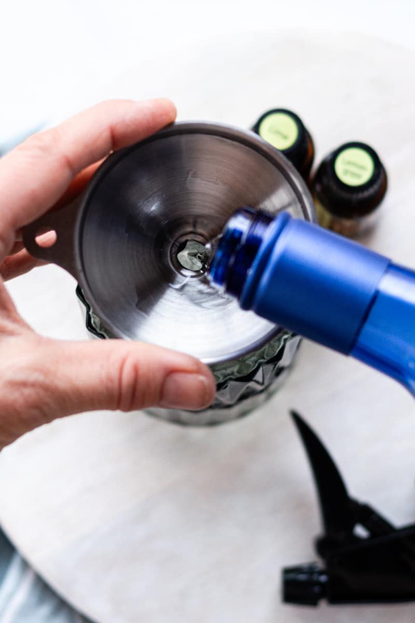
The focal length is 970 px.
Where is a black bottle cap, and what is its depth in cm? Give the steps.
Position in the image: (351, 180)
Opposite edges: (332, 213), (370, 147)
Apparent span = √((370 - 332)² + (213 - 147)²) = 76 px
True span ≈ 2.9 cm
Distance from the camera = focal length · true span / apparent span = 970 · 2.9 / 76 = 37.0 cm
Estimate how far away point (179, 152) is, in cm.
32.0
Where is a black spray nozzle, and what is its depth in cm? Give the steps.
Position in the image: (303, 584)
Opposite edges: (282, 588), (327, 580)
Apparent span = √((327 - 282)² + (588 - 580)²) = 46 px
True span ≈ 1.7 cm
Distance from the camera = focal length · true span / apparent span = 970 · 1.7 / 46 = 35.8 cm
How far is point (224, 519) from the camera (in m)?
0.380
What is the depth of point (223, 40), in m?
0.408
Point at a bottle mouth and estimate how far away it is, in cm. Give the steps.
Position in the image: (237, 249)
Opposite edges: (221, 290), (254, 210)
Apparent span = √((254 - 221)² + (290 - 210)²) = 87 px
True span ≈ 2.4 cm
Distance from the camera = focal length · true span / apparent span = 970 · 2.4 / 87 = 26.8 cm
